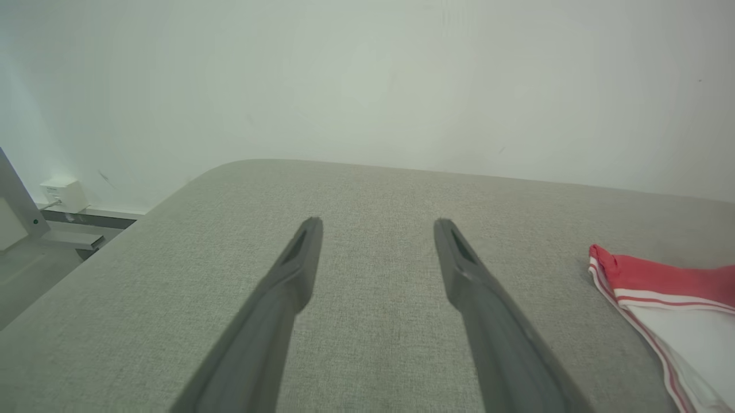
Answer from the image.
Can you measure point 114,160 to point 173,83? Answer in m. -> ~0.306 metres
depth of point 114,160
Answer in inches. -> ~28.4 inches
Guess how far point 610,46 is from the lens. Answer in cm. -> ~52.5 centimetres
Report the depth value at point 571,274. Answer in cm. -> ~26.6 centimetres
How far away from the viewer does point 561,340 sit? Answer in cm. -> ~21.1 centimetres
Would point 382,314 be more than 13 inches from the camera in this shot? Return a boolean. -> false
